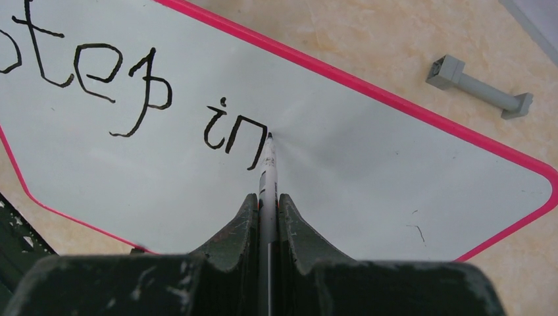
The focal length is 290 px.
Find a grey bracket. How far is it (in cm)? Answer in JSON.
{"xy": [446, 76], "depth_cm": 37.9}
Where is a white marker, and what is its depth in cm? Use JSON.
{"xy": [268, 204], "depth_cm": 11.8}
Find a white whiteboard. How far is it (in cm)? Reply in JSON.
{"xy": [394, 181], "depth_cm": 19.1}
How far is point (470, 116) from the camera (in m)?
0.410
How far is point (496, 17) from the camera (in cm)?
41.9
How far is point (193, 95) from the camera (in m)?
0.188
